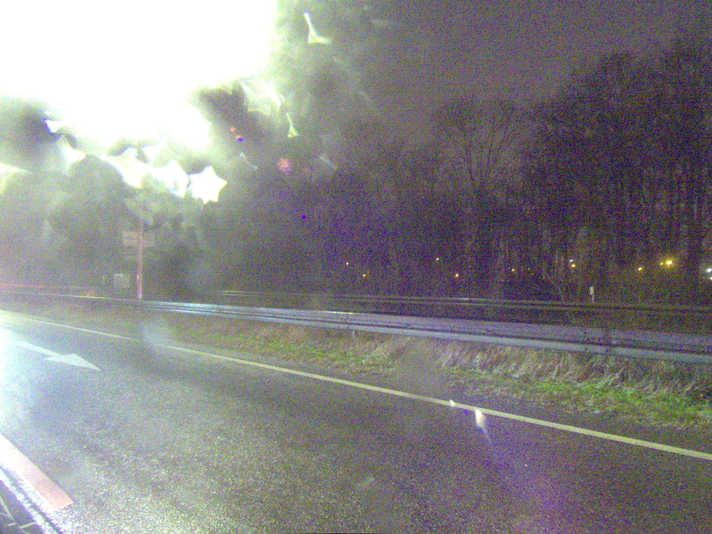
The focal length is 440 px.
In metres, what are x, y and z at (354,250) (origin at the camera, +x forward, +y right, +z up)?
(25.85, -0.07, 0.94)

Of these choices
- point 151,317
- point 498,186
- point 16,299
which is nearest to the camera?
point 151,317

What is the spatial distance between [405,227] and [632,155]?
14.0 metres

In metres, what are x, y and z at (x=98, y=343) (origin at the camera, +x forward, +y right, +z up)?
(9.65, -5.69, -1.64)

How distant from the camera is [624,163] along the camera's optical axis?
996 inches

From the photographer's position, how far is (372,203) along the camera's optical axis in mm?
24217

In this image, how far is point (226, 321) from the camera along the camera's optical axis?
1089cm

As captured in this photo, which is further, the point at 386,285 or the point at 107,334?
the point at 386,285

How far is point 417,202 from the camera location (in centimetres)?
2575

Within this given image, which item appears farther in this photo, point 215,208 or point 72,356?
point 215,208

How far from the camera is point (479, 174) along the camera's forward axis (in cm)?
4144

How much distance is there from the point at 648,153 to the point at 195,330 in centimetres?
2622

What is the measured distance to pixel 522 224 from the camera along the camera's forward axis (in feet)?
132

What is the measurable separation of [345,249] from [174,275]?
19.3 metres

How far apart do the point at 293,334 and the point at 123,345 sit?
379 cm

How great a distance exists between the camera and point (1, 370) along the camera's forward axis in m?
6.92

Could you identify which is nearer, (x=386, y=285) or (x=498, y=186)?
(x=386, y=285)

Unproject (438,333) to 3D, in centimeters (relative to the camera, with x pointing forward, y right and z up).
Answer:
(660, 122, -96)

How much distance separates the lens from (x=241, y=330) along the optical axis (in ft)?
31.7

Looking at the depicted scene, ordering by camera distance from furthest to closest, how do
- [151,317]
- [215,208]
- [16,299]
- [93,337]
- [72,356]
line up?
[215,208] → [16,299] → [151,317] → [93,337] → [72,356]

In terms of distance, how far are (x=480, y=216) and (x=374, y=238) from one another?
18.3 meters

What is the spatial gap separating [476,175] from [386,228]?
806 inches

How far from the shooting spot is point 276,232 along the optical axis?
5422 centimetres
